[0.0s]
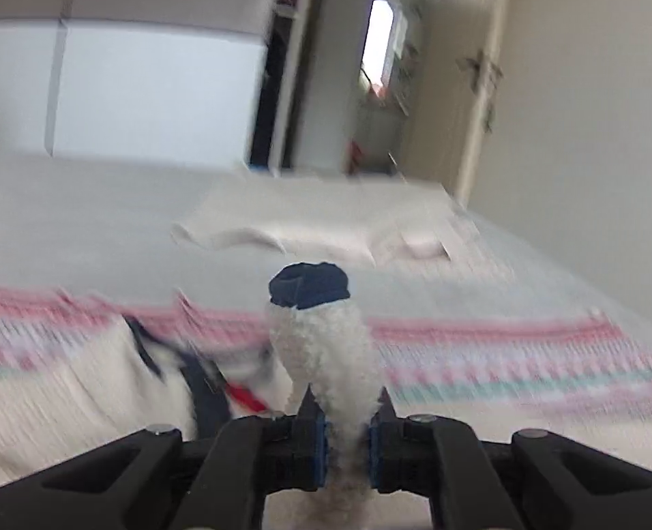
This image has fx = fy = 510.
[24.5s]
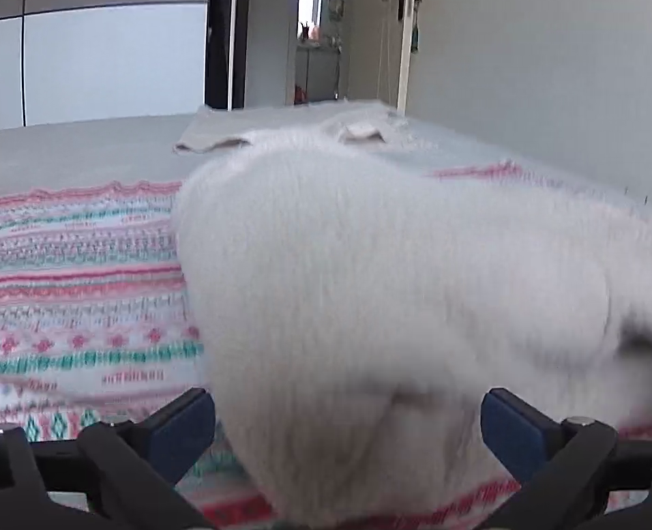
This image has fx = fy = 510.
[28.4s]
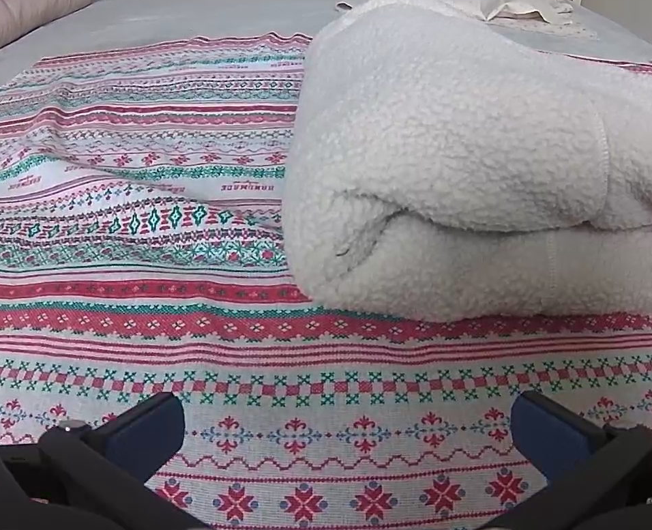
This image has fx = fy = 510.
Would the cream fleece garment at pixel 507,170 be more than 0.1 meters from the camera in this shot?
yes
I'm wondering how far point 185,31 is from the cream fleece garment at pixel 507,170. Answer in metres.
~0.80 meters
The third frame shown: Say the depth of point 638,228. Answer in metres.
~0.23 meters
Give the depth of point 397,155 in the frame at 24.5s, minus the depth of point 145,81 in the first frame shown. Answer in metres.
-0.87 meters
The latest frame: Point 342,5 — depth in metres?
~0.92 meters
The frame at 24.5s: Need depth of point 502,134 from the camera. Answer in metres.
~1.84 meters
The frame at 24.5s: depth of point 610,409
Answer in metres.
~0.22 meters
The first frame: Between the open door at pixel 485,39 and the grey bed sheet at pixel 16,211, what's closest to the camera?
the grey bed sheet
